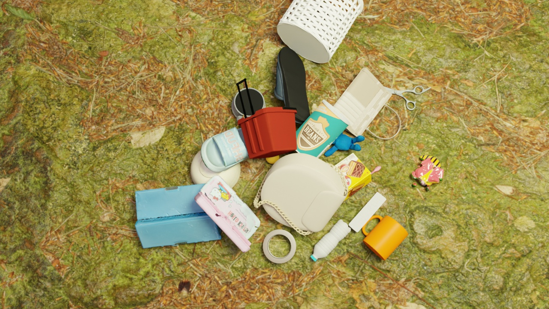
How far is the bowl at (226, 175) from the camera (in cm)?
114.7
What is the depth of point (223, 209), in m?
1.022
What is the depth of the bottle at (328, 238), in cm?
110.2
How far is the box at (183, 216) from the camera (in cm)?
111.0
